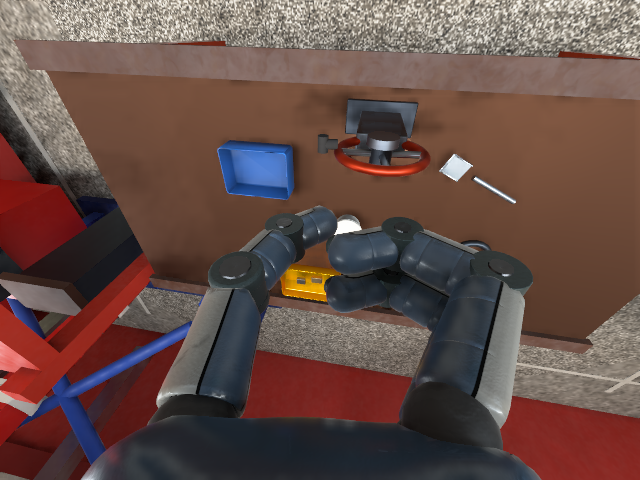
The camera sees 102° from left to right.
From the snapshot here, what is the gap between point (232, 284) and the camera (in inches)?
3.01

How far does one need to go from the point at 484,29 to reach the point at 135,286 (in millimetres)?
1881

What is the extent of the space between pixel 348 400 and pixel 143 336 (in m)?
2.668

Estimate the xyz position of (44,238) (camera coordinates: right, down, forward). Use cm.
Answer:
(-164.6, -0.9, 155.1)

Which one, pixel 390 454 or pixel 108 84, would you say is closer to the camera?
pixel 390 454

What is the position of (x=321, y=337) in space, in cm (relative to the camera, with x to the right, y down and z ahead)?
(1.6, 105.0, 279.6)

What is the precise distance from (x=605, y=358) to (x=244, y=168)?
3.301 m

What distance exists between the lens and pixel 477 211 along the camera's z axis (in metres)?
0.706

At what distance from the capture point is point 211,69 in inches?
22.97

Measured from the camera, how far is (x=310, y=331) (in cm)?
276.0

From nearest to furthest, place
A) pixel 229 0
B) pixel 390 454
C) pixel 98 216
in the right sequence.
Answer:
pixel 390 454 < pixel 229 0 < pixel 98 216

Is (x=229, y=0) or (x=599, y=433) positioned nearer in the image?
(x=229, y=0)

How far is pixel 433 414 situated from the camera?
4.3cm

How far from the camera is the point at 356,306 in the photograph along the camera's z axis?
0.301 ft

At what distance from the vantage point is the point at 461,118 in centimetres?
57.7

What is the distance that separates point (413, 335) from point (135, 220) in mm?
2419

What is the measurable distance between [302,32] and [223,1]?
15.06 inches

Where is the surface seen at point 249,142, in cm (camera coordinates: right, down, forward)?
(-18.5, -25.6, 68.2)

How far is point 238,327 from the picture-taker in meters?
0.067

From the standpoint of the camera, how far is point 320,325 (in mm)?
2660

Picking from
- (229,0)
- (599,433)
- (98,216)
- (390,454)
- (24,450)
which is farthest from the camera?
(599,433)

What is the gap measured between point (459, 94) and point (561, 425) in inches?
147.23

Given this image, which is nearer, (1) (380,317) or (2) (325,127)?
(2) (325,127)
